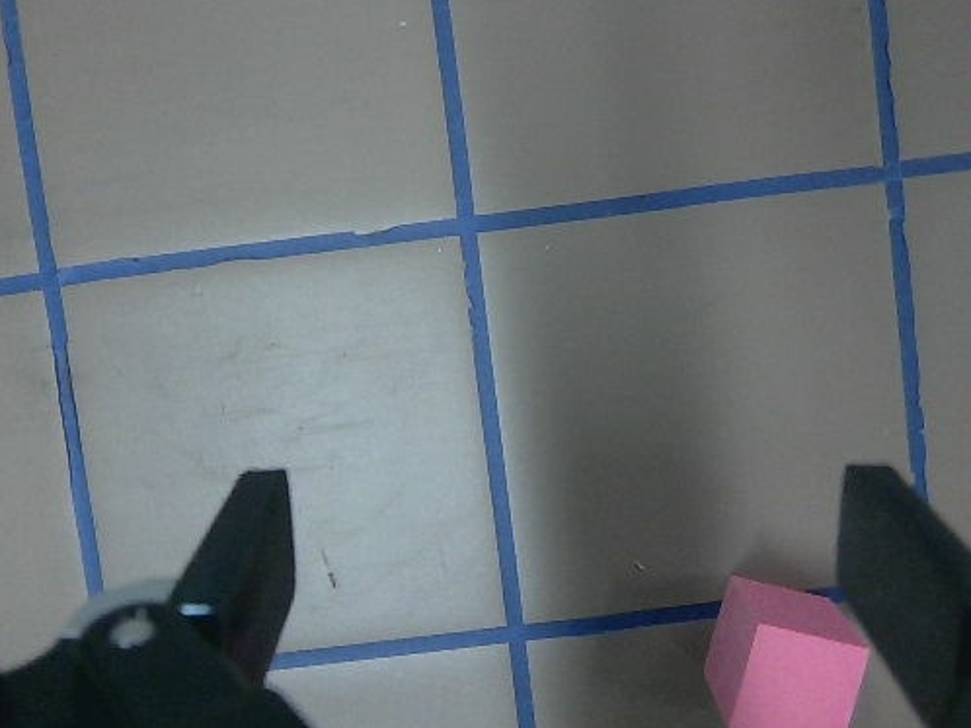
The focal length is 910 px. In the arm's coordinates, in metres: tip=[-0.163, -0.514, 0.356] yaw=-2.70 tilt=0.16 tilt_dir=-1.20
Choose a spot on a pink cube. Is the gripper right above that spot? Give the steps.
Pink cube: pixel (784, 682)
Going straight down, the gripper lands at: (528, 306)
Gap right in the picture ≈ 0.127 m
Gap up in the picture ≈ -0.190 m
Picture right, in the arm's axes = (cos(yaw), sin(yaw)) = (cos(-2.70), sin(-2.70)) = (-0.904, -0.427)
Picture up, in the arm's axes = (-sin(yaw), cos(yaw)) = (0.427, -0.904)
Move = gap right * picture right + gap up * picture up = 0.127 * (-0.904, -0.427) + (-0.190) * (0.427, -0.904) = (-0.196, 0.118) m
New position = tip + move = (-0.163, -0.514) + (-0.196, 0.118) = (-0.359, -0.396) m
Distance to move = sqrt((-0.196)^2 + 0.118^2) = 0.229 m
Lined up (within 0.02 m)? 0.229 >= 0.02, so no
